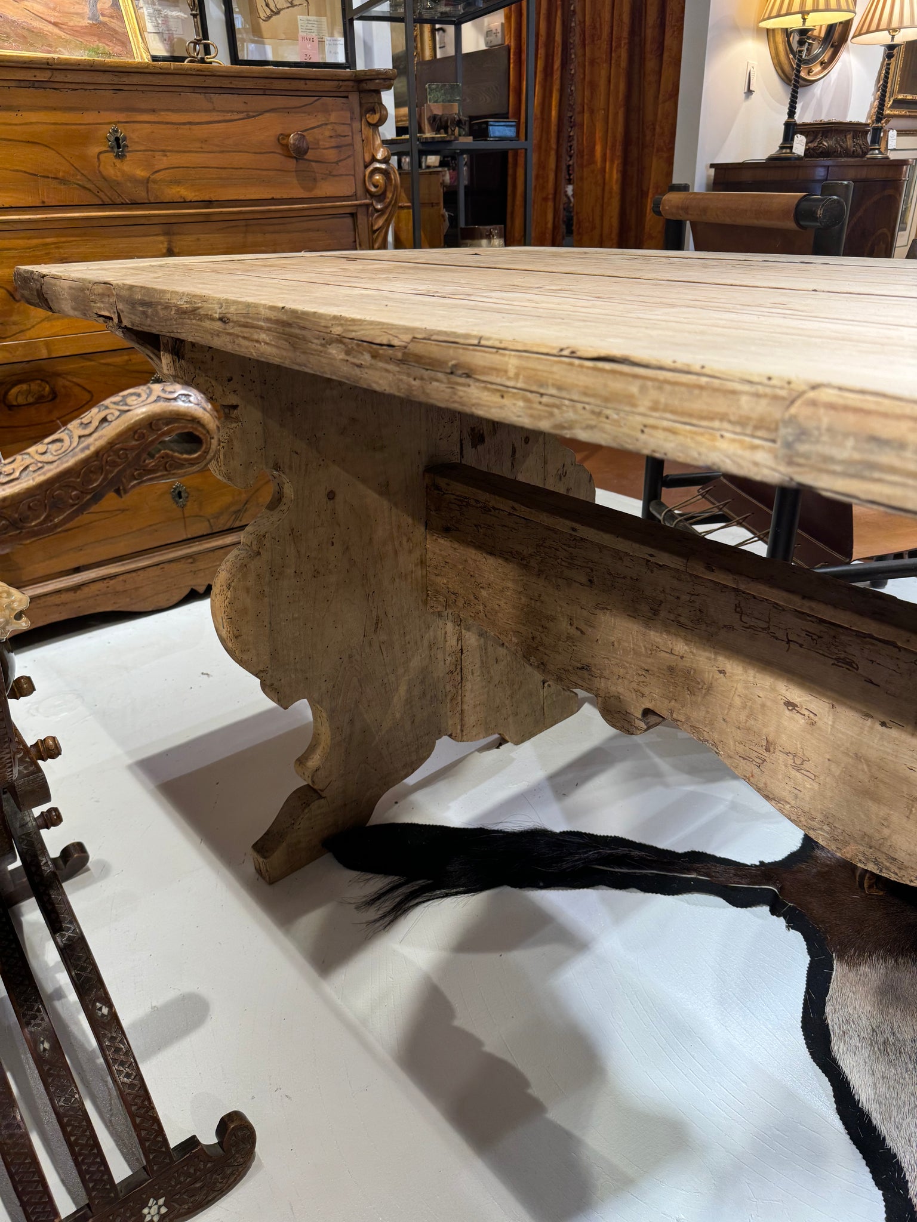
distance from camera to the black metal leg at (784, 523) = 1.67 m.
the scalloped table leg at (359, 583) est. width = 0.58 m.
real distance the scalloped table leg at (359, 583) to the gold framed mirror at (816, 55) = 3.87 m.
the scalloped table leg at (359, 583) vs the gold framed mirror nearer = The scalloped table leg.
